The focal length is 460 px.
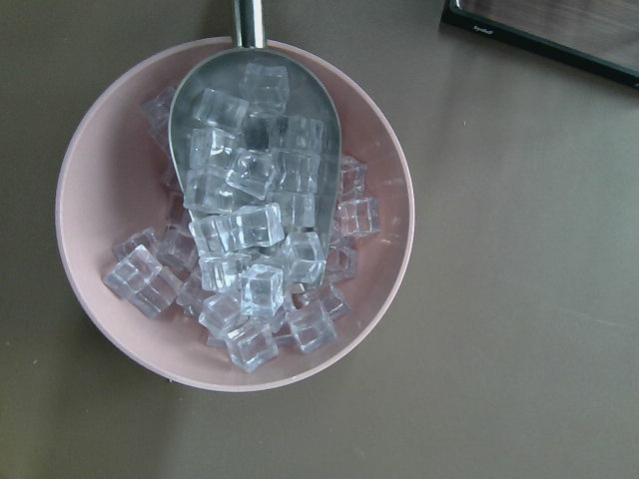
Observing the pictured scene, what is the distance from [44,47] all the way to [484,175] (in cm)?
35.3

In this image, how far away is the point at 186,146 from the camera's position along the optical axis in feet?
0.886

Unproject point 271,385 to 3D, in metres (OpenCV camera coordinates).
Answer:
(-0.028, 0.084, 0.262)

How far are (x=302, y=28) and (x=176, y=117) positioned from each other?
0.154m

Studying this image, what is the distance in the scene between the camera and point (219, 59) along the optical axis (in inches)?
9.83

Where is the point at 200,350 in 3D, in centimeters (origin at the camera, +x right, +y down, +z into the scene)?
(-7.7, 7.2, 29.5)

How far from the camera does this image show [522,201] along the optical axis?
381 millimetres

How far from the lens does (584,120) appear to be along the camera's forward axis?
38.8cm

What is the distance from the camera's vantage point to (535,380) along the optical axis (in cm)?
38.2

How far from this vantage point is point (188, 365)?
10.72 inches

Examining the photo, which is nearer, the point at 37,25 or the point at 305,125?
the point at 305,125

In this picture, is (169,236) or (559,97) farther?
(559,97)

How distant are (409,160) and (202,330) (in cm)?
20.6

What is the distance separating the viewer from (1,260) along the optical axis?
0.338 m

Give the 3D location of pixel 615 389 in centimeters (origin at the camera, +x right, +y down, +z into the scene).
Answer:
(25.0, 12.9, 39.0)

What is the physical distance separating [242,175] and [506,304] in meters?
0.245

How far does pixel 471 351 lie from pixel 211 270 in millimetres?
227

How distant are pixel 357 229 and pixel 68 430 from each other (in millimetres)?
262

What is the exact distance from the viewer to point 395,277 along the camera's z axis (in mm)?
272

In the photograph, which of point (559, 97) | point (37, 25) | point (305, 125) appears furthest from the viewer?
point (559, 97)

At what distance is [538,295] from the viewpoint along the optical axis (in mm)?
383

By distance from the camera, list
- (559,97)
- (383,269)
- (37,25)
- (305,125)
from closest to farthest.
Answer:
(305,125), (383,269), (37,25), (559,97)

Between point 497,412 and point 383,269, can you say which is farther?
point 497,412
